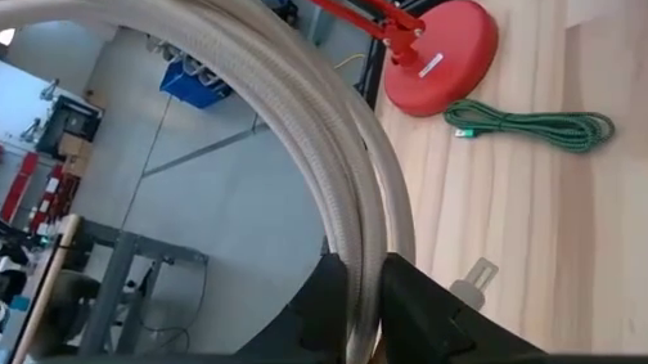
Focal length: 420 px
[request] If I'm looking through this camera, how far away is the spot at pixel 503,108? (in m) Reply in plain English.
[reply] Relative to the camera, the spot at pixel 503,108 sits at a depth of 0.43 meters.
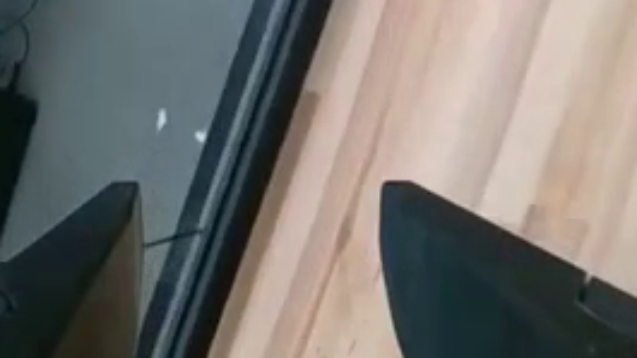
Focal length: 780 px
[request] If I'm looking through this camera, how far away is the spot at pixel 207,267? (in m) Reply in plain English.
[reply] Relative to the camera, the spot at pixel 207,267 sits at a depth of 0.47 meters.
